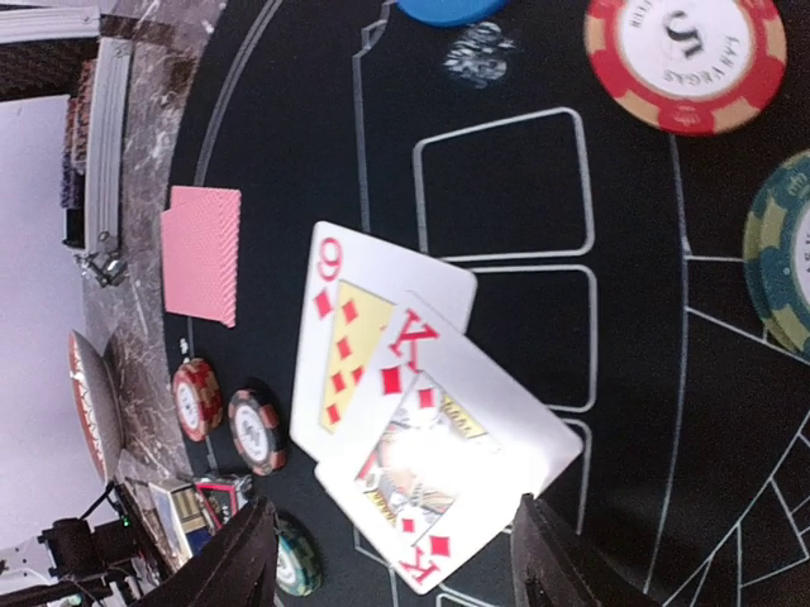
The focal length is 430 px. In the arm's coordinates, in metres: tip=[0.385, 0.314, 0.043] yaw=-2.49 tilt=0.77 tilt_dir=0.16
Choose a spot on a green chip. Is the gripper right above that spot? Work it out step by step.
Green chip: at (299, 574)
Spot straight below the gripper: (460, 479)
Offset right in the image ≈ -0.075 m
Offset up in the image ≈ -0.076 m
Image right, in the arm's axes = (cos(yaw), sin(yaw)) = (cos(-2.49), sin(-2.49)) = (-0.795, -0.606)
Image up, in the arm's axes = (-sin(yaw), cos(yaw)) = (0.606, -0.795)
Move = offset right × image right + offset up × image up = -0.075 × (-0.795, -0.606) + (-0.076) × (0.606, -0.795) = (0.014, 0.106) m
Target = tip + move = (0.385, 0.314) + (0.014, 0.106) = (0.399, 0.420) m
Distance to move = √(0.014² + 0.106²) = 0.107 m
Lined up (within 0.02 m)? 0.107 ≥ 0.02, so no
